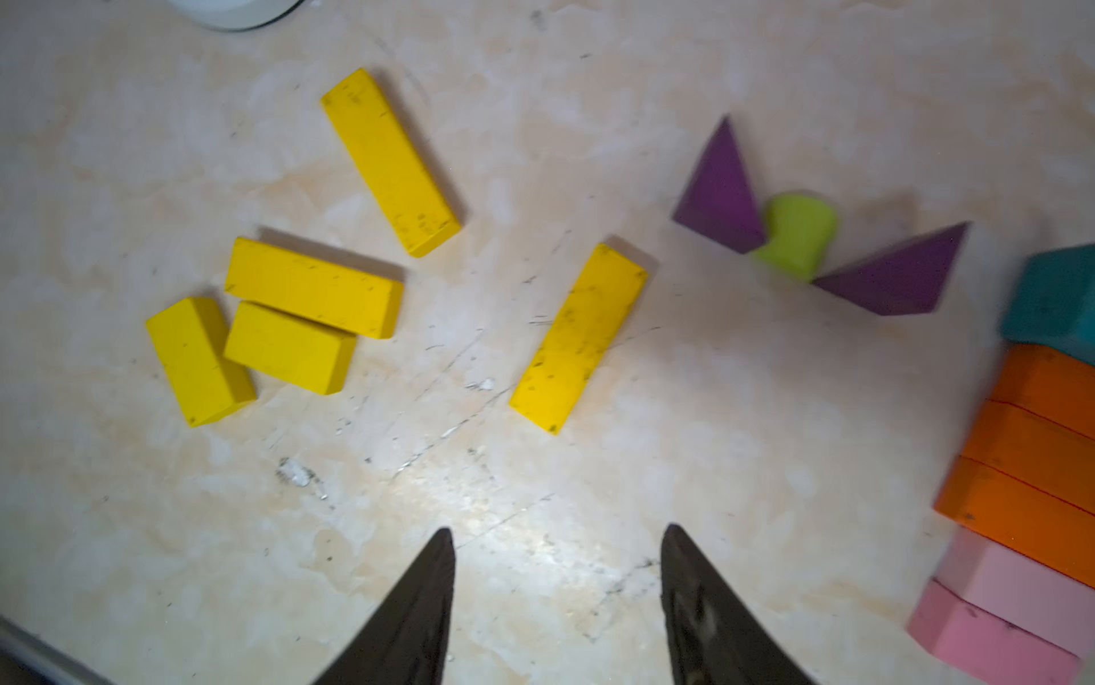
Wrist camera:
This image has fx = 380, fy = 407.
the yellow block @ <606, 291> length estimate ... 9.0 centimetres
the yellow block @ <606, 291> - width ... 2.9 centimetres
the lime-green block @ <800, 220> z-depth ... 18.6 centimetres
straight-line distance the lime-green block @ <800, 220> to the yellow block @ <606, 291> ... 9.8 centimetres
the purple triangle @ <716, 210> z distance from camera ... 17.8 centimetres
